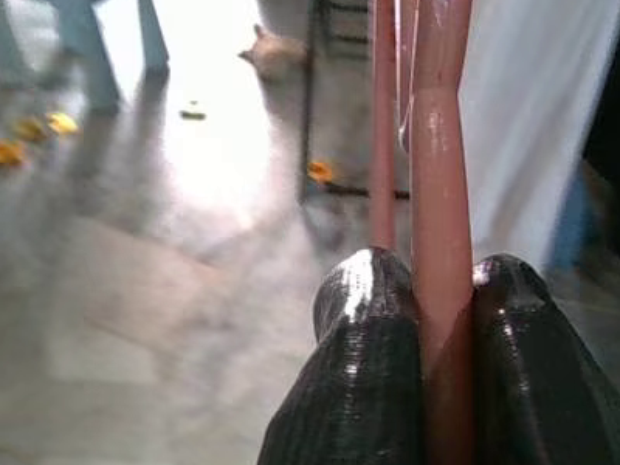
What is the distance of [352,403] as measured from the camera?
0.061m

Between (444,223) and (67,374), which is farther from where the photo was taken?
(67,374)

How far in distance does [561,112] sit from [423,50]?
603 millimetres

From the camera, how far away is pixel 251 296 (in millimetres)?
1099

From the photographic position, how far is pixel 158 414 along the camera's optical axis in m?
0.921

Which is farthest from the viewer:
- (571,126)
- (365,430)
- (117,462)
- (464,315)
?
(117,462)

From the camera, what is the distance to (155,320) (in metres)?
1.050

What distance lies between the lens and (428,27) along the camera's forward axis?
9.8 centimetres

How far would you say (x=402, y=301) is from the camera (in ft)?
0.247

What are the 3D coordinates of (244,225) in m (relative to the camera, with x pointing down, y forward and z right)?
(-0.012, 1.241, -0.125)

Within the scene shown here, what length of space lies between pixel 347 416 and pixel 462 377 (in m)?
0.021

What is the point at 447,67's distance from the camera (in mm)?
96

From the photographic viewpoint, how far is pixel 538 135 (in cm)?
66.8

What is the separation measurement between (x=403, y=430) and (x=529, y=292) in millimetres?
27

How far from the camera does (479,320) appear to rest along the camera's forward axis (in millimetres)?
77

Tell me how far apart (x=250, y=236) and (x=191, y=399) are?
14.57 inches

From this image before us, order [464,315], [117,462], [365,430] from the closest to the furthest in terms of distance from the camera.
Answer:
[365,430] < [464,315] < [117,462]

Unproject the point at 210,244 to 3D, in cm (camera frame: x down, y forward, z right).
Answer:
(2.3, 119.9, -18.3)

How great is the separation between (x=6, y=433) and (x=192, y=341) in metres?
0.275

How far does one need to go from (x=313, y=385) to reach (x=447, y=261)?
0.089 feet

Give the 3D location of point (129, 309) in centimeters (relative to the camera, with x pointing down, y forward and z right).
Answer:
(12.7, 107.0, -29.3)

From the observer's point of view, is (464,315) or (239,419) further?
(239,419)
